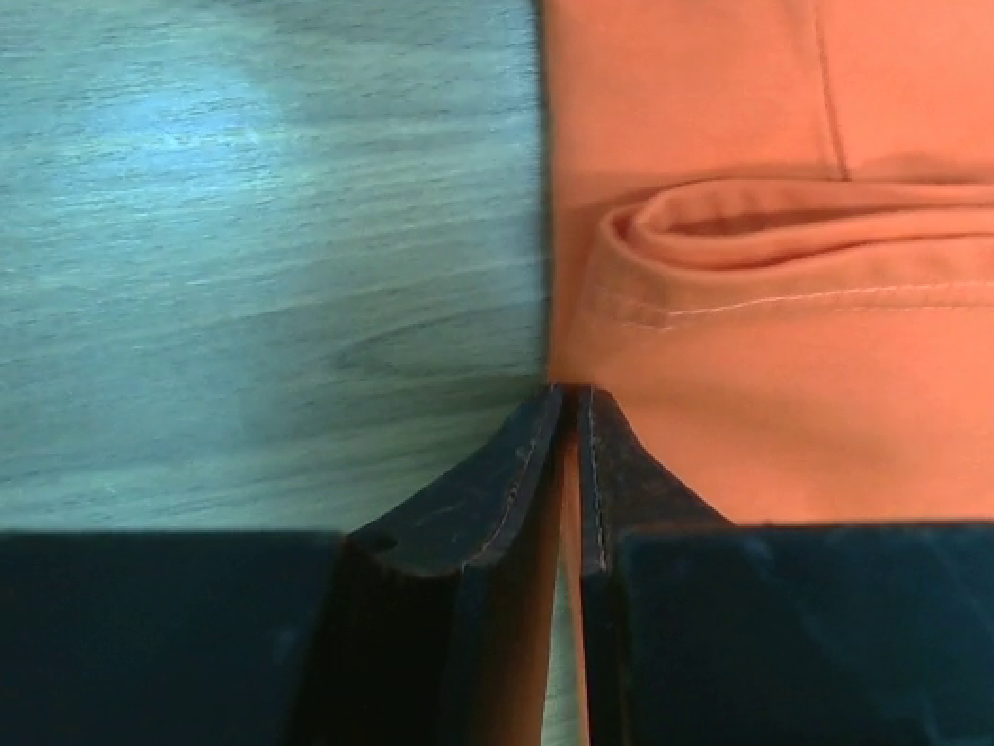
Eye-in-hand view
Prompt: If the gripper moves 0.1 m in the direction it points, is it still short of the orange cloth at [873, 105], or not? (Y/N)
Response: N

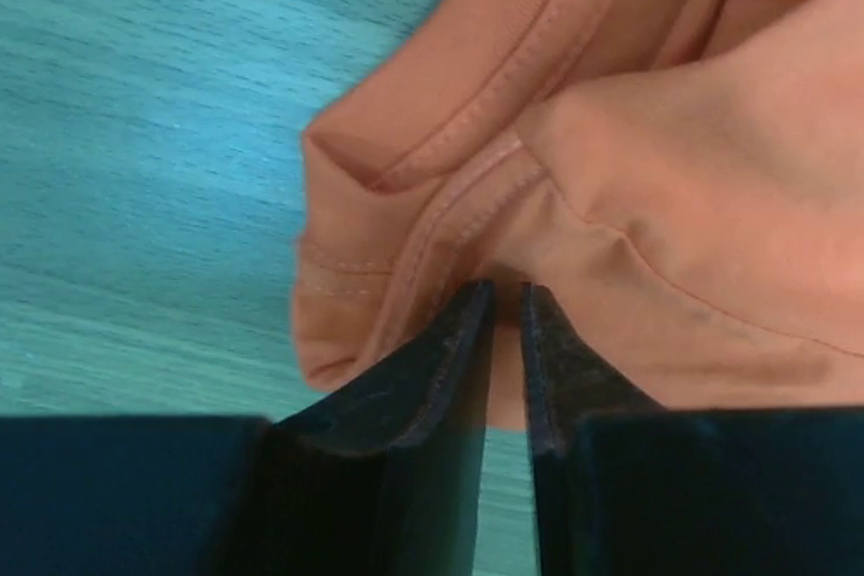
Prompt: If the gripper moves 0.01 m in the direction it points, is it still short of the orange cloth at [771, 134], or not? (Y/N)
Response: Y

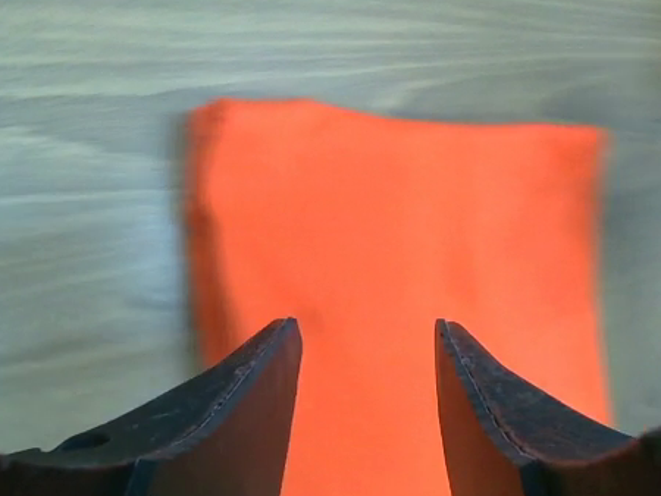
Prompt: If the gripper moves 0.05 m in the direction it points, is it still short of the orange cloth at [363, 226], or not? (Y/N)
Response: Y

